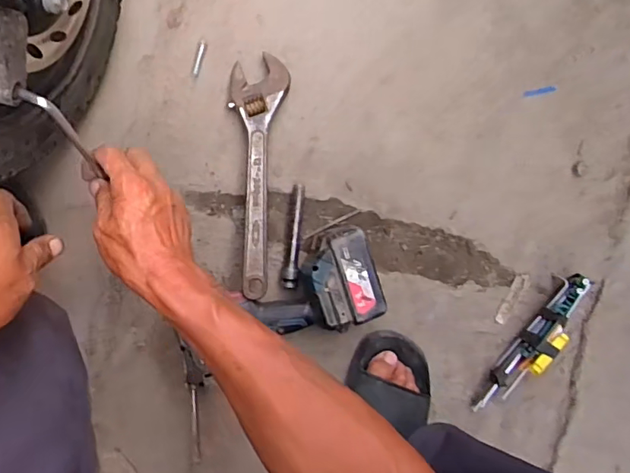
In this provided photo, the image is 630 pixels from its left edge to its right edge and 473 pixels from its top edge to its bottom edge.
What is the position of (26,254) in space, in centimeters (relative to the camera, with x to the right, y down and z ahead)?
(-23.5, 1.5, 41.5)

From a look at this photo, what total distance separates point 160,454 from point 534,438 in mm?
497

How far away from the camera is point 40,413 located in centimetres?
41.0

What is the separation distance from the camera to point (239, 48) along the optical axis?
0.63 metres

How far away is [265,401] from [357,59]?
44.9cm

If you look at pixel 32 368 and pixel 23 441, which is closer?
pixel 23 441

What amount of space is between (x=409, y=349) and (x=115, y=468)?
40.1 centimetres

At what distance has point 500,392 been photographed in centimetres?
69.2

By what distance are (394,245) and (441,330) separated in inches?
5.09

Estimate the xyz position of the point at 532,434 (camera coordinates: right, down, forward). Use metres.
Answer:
(0.293, 0.268, 0.706)

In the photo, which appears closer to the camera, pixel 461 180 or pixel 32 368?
pixel 32 368

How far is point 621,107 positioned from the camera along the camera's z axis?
27.82 inches

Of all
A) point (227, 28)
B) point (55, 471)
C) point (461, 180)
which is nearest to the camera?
point (55, 471)

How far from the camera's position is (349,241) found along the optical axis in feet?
1.96

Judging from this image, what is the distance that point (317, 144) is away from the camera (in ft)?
2.13

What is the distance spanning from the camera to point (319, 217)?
2.183 ft

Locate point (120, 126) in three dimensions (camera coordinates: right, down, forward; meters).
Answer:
(-0.234, -0.132, 0.618)

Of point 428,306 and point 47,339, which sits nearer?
point 47,339

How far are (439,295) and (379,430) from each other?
0.35m

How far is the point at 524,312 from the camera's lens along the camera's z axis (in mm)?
694

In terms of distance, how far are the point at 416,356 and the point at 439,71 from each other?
36.7 centimetres

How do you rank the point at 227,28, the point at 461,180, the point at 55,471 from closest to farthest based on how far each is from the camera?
1. the point at 55,471
2. the point at 227,28
3. the point at 461,180

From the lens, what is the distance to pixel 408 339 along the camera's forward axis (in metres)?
0.67
